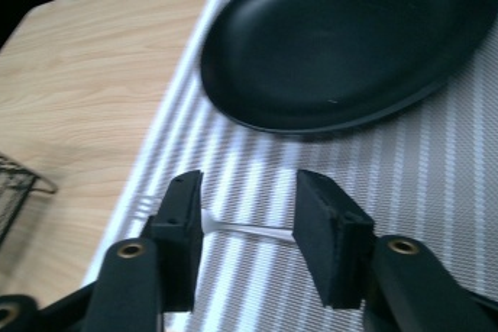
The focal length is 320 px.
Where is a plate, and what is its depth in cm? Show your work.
Pixel: (343, 60)
Edge pixels: (201, 66), (462, 66)
Size in pixels = 462 - 201 = 261 px
True size ~ 18.2 cm
Depth = focal length * true size / size in pixels = 320 * 18.2 / 261 = 22.3 cm
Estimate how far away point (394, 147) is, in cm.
19.2
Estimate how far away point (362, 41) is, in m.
0.23
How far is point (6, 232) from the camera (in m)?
0.28
